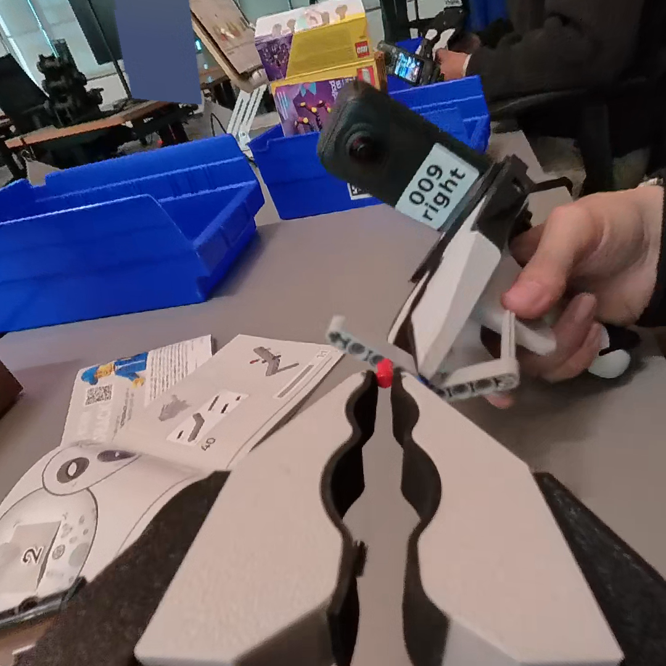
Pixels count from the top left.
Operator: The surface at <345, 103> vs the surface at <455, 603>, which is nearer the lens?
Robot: The surface at <455, 603>
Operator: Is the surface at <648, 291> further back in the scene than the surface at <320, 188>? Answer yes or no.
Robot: No
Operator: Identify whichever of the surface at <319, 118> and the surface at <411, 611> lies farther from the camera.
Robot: The surface at <319, 118>
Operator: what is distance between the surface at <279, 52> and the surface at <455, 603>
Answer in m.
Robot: 0.717 metres
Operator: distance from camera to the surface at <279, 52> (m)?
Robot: 0.680 metres
